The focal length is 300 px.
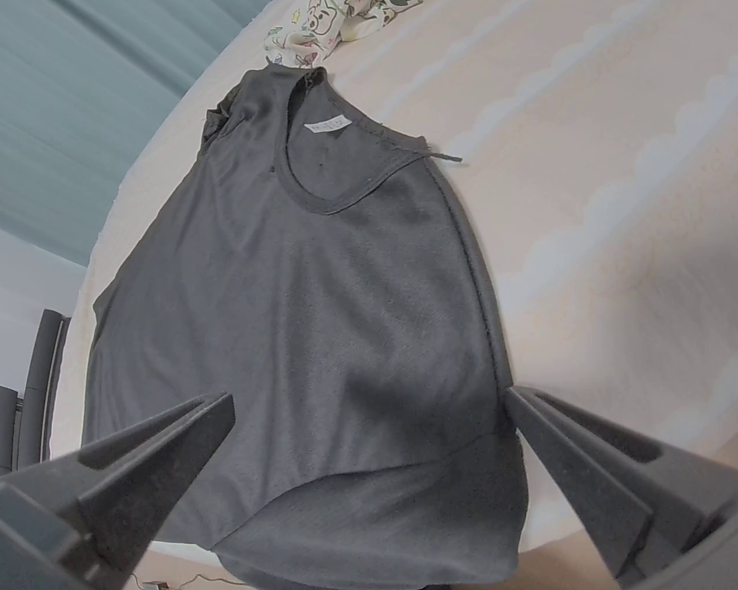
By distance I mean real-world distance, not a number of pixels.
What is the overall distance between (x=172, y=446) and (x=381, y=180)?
0.151 m

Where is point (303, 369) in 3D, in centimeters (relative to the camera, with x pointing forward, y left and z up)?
(14.9, 3.2, -3.8)

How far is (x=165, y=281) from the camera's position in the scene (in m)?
0.303

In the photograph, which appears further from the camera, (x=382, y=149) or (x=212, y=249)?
(x=212, y=249)

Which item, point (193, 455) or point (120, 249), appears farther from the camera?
point (120, 249)

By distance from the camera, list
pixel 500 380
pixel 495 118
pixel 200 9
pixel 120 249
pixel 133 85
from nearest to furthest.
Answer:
1. pixel 500 380
2. pixel 495 118
3. pixel 120 249
4. pixel 200 9
5. pixel 133 85

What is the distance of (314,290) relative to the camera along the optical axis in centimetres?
16.2

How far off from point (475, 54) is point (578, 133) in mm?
99

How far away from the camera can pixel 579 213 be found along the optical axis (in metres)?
0.099

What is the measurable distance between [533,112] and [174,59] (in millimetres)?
1741

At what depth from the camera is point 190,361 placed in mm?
218

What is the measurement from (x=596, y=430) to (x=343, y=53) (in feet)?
1.121

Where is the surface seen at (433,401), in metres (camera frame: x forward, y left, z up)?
(0.112, -0.024, -0.040)

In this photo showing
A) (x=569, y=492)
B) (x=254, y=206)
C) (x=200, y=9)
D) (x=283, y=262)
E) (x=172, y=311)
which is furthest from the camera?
(x=200, y=9)

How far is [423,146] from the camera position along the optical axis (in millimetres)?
149

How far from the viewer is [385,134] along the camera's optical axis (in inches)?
6.77

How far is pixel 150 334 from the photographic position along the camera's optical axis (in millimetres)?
287

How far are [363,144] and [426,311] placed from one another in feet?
0.403

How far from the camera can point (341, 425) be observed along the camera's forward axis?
0.130 meters

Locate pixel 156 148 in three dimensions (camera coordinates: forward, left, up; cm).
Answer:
(78.7, 71.1, 46.1)

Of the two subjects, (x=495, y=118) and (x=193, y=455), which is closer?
(x=193, y=455)

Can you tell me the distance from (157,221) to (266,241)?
1.072 ft

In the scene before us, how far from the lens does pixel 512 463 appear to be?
0.091 meters
